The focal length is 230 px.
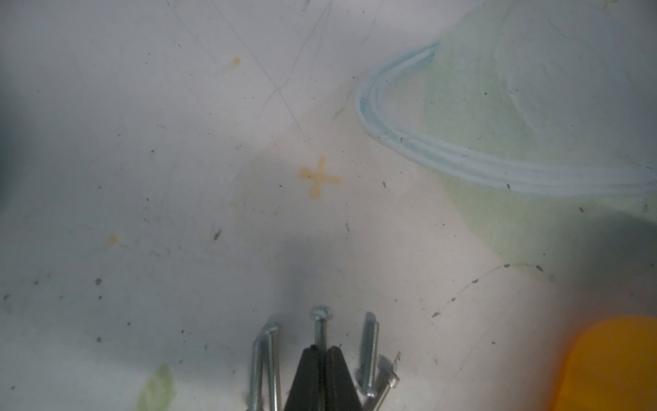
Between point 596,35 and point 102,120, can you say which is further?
point 596,35

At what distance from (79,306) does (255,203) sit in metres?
0.096

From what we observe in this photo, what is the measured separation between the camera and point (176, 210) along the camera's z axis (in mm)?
123

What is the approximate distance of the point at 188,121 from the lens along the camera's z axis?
12.9 centimetres

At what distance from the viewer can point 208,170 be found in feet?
0.416

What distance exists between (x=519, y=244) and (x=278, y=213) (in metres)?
0.146

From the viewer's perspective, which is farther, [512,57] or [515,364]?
[512,57]

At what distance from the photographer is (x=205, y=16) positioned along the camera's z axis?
13.8cm

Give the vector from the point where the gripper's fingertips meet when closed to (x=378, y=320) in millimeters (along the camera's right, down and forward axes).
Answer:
(31, 1, 30)

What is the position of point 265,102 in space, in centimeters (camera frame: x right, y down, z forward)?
(-3.3, -6.4, 13.5)

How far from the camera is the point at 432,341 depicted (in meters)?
0.127

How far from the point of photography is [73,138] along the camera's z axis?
0.122 metres

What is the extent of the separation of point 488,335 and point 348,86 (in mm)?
158

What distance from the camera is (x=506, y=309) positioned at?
5.23 inches

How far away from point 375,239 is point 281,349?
0.074m

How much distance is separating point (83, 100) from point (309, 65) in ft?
0.415

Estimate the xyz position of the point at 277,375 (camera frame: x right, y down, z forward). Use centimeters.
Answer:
(-2.2, 7.3, 11.7)

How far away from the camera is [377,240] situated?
0.131m

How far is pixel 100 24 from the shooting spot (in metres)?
0.132

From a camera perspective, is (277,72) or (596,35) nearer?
(277,72)

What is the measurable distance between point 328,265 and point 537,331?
12.7 centimetres

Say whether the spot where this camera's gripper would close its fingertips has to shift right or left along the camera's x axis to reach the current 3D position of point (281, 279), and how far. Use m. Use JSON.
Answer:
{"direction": "left", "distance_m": 0.021}

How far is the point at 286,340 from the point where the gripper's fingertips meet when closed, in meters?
0.031

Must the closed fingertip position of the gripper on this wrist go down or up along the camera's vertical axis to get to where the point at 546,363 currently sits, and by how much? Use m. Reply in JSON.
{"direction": "down", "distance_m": 0.026}

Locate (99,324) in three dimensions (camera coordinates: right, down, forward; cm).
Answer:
(-10.9, 4.8, 11.2)
